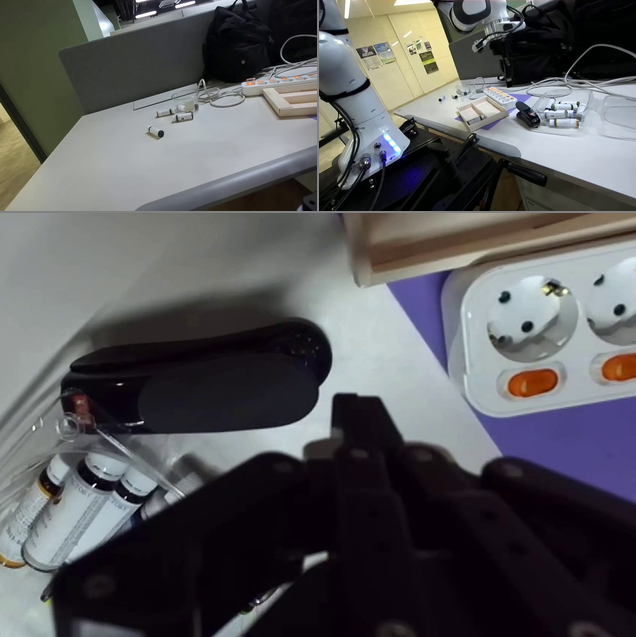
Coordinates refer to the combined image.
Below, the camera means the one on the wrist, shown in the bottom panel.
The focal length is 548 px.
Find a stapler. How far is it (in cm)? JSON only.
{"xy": [200, 386], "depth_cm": 24.3}
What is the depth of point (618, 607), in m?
0.07
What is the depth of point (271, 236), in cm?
27.8
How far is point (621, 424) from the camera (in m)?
0.30
